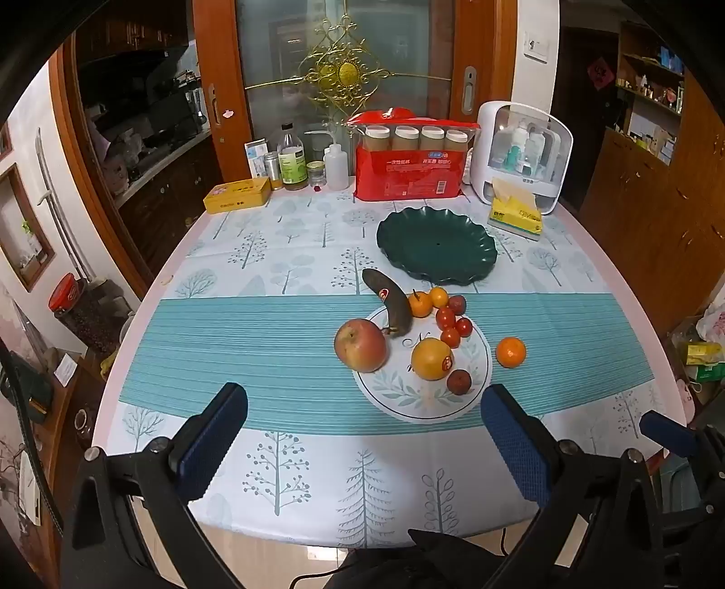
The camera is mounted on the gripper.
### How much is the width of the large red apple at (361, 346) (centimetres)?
7

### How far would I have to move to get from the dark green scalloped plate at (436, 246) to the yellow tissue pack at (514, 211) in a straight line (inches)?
9

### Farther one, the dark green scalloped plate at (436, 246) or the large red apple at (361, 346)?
dark green scalloped plate

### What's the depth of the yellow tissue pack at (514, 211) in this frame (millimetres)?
559

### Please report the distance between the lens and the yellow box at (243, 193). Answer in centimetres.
66

